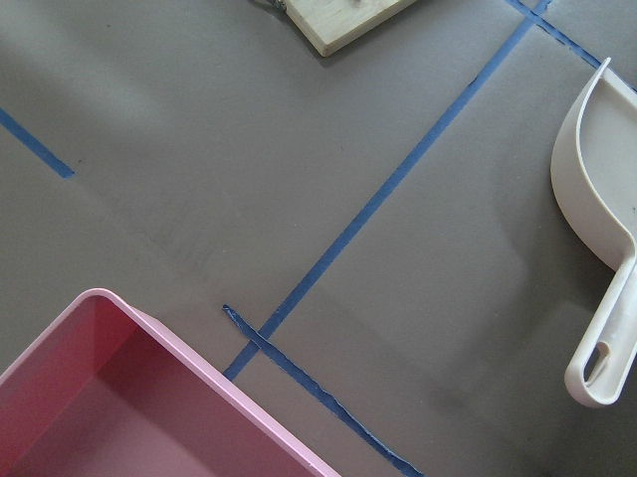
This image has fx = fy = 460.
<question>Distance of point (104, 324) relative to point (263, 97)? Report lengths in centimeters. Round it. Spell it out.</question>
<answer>Twenty-three centimetres</answer>
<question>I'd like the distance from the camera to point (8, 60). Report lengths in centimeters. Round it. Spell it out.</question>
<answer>Forty centimetres</answer>
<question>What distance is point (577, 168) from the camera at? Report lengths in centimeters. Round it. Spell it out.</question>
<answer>Thirty-six centimetres</answer>
